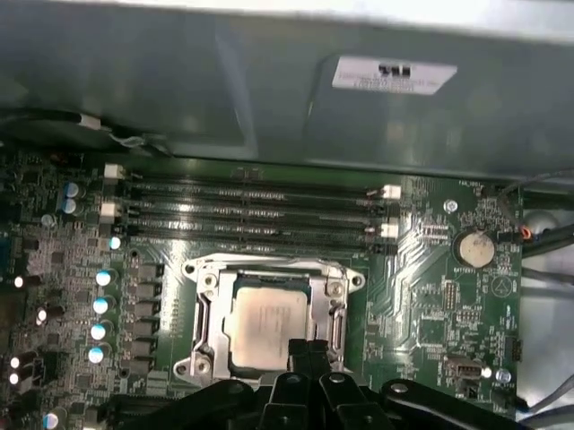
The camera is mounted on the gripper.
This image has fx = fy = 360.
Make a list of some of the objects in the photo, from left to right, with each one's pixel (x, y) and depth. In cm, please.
- cylindrical capacitor: [19, 375], 18.3 cm
- cylindrical capacitor: [22, 359], 18.5 cm
- cylindrical capacitor: [30, 280], 19.1 cm
- cylindrical capacitor: [44, 313], 18.4 cm
- cylindrical capacitor: [48, 221], 19.7 cm
- cylindrical capacitor: [69, 206], 19.1 cm
- cylindrical capacitor: [72, 190], 19.2 cm
- cylindrical capacitor: [96, 354], 18.7 cm
- green motherboard: [96, 247], 19.9 cm
- cylindrical capacitor: [100, 331], 18.8 cm
- cylindrical capacitor: [103, 305], 18.9 cm
- cylindrical capacitor: [104, 278], 19.0 cm
- cylindrical capacitor: [115, 243], 19.1 cm
- black cable: [128, 137], 18.0 cm
- metal cpu socket bracket: [247, 307], 19.1 cm
- black cable: [502, 200], 20.5 cm
- black cable: [533, 249], 21.4 cm

